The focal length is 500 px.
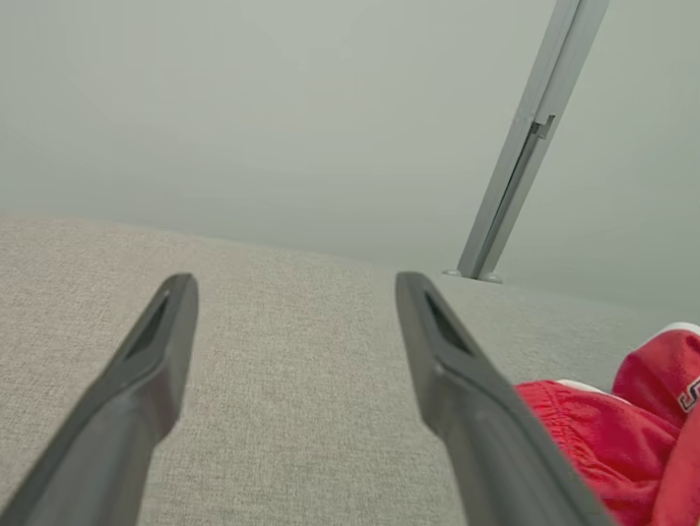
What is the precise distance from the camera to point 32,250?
14.52 inches

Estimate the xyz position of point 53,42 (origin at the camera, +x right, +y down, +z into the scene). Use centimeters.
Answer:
(-39.0, -29.1, 61.3)

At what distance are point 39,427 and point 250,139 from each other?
539 mm

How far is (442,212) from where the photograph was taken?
2.575 ft

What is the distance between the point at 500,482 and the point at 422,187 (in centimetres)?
71.8

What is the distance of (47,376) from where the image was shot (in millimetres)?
254

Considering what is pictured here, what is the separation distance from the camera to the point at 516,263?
33.61 inches

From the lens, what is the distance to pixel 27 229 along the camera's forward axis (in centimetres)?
40.5

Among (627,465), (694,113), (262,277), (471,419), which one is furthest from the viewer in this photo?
(694,113)

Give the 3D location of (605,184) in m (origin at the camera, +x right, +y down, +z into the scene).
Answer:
(0.394, -0.122, 0.800)

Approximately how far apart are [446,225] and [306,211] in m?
0.22

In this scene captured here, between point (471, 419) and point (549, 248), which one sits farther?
point (549, 248)

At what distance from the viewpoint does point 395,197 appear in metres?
0.76

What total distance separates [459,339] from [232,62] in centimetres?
65.4

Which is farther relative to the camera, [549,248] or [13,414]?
[549,248]

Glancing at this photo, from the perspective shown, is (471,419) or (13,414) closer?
(471,419)

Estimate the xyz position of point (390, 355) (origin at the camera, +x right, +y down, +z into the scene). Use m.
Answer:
(0.027, 0.062, 0.340)

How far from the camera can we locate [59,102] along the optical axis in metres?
0.65

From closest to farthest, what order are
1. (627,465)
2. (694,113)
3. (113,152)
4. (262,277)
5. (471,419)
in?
1. (471,419)
2. (627,465)
3. (262,277)
4. (113,152)
5. (694,113)

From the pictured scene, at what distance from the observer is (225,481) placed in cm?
22.6

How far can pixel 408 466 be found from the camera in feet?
0.85

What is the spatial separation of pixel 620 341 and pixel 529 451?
439 mm

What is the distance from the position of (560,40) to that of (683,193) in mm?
331
